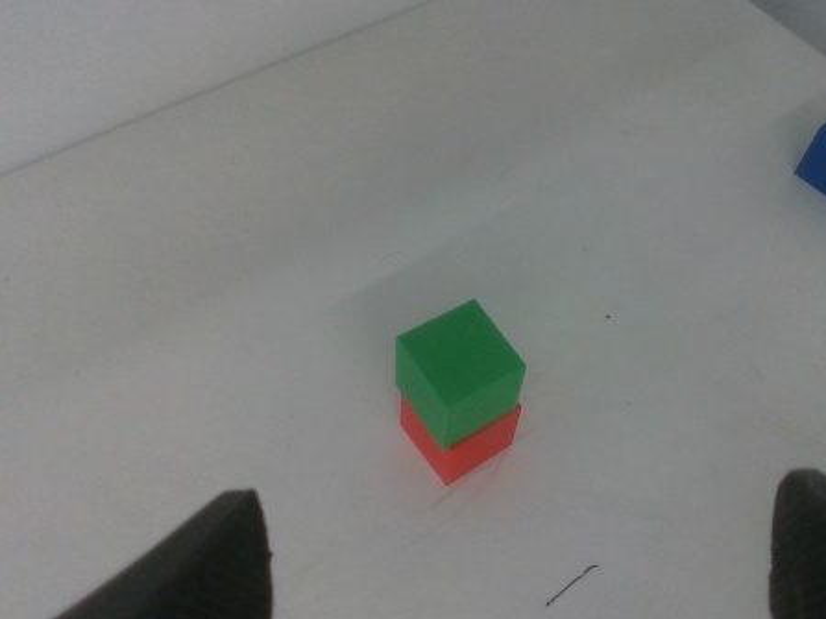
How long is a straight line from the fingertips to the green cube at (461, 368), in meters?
0.319m
